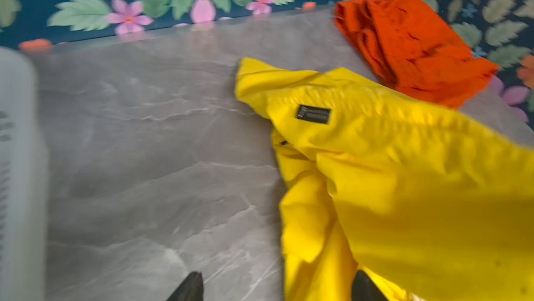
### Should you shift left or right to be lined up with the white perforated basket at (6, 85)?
Left

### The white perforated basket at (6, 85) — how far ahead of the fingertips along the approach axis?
Roughly 15.7 cm

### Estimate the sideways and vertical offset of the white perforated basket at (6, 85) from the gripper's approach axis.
Left 24.4 cm, up 4.0 cm

